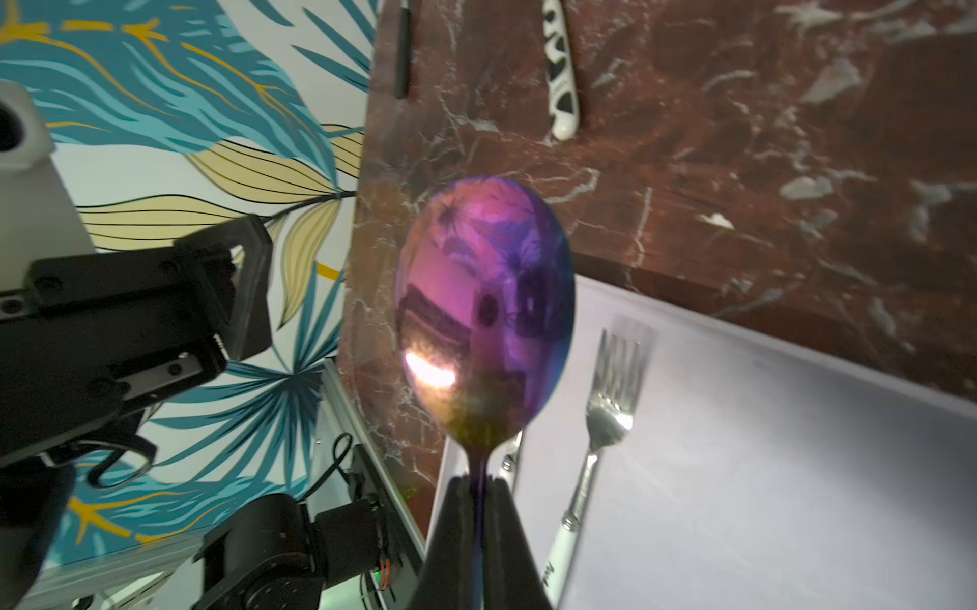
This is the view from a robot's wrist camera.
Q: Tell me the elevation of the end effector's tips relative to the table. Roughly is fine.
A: about 4 inches
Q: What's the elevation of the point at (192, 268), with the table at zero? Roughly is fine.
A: about 7 inches
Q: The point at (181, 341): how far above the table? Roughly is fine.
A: about 7 inches
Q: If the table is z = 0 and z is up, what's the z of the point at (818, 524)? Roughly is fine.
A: about 0 inches
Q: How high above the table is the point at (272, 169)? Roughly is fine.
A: about 4 inches
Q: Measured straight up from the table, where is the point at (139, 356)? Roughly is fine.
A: about 7 inches
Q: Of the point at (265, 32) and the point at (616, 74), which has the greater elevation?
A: the point at (265, 32)
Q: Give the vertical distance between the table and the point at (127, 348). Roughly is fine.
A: about 7 inches
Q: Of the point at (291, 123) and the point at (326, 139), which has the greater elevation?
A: the point at (291, 123)
